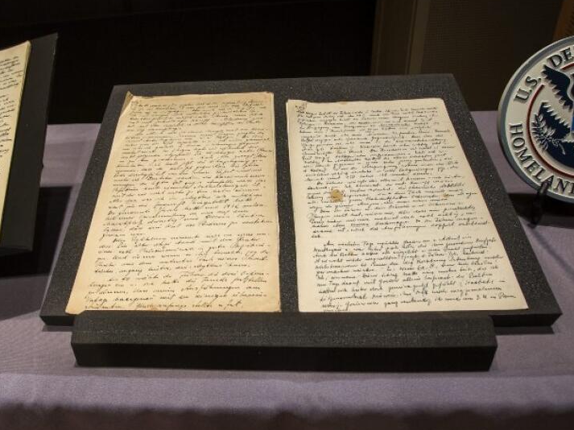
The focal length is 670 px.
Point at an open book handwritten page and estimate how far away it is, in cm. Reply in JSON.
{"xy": [390, 212], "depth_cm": 80.9}
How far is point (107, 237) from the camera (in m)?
0.808
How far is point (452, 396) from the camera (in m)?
0.670
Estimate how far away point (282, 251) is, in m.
0.776
